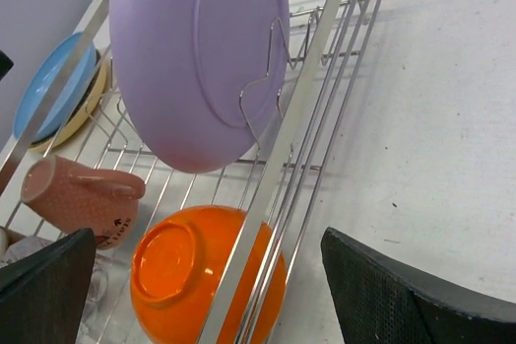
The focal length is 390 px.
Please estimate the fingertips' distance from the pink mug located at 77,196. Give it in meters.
About 0.203 meters.
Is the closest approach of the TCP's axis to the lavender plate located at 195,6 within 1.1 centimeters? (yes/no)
No.
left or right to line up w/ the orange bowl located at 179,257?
Left.
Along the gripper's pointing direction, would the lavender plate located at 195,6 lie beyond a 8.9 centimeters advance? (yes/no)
Yes.
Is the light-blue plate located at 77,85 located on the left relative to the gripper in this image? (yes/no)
Yes.
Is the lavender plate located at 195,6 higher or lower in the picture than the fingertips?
Higher.
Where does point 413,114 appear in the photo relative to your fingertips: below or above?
Above.
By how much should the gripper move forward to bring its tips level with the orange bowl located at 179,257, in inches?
About 1.4 inches.
